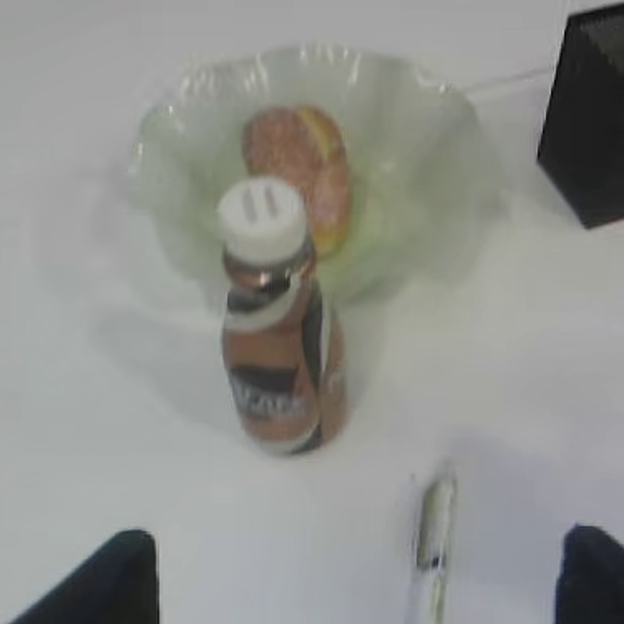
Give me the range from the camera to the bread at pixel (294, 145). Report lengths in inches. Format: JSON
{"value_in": 18.5}
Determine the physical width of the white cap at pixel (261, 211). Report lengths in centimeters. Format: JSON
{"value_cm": 3.2}
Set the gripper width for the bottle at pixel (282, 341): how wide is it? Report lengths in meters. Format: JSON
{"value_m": 0.044}
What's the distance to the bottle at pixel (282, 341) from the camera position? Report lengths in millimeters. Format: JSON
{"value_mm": 346}
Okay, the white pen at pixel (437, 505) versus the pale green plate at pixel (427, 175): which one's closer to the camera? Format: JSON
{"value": "white pen"}
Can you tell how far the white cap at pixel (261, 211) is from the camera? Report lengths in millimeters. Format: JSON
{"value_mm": 303}
